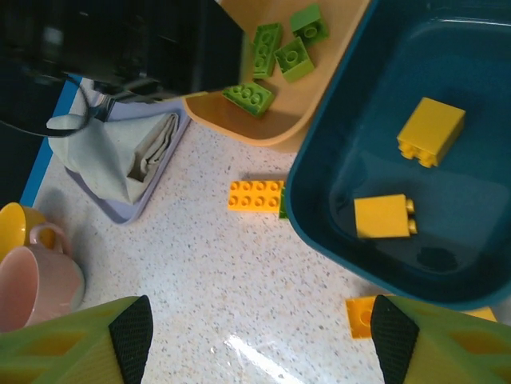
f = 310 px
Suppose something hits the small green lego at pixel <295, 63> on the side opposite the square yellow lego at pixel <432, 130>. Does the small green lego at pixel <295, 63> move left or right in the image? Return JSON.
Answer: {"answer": "right"}
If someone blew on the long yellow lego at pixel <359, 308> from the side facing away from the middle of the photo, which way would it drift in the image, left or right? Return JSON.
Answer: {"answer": "left"}
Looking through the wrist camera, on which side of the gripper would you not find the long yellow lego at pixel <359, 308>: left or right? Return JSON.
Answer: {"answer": "left"}
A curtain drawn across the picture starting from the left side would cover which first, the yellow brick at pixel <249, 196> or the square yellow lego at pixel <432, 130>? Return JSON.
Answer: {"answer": "the yellow brick"}
